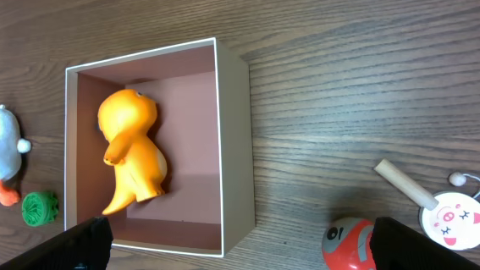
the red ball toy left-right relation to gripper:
right
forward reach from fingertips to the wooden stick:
14.5 cm
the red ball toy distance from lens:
23.2 cm
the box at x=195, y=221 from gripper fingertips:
26.2 cm
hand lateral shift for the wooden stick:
14.0 cm to the right
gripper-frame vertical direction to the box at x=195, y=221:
down
